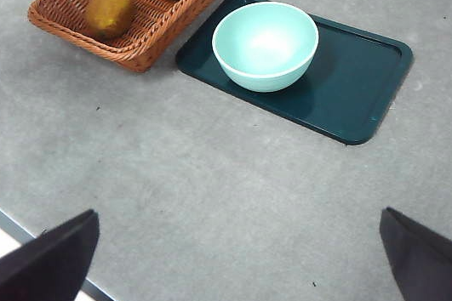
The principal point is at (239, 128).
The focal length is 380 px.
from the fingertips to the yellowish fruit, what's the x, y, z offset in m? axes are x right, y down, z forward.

(-0.163, -0.179, 0.367)

